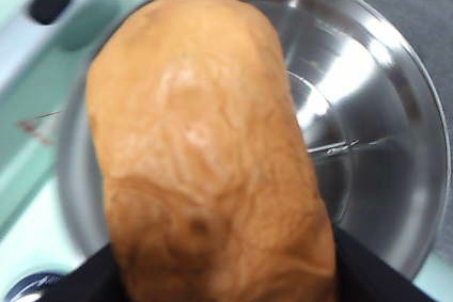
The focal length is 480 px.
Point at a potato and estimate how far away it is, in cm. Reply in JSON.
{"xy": [206, 183], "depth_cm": 9.3}
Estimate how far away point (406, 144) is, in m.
0.202
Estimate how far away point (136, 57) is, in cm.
10.7
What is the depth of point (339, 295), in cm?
10.3
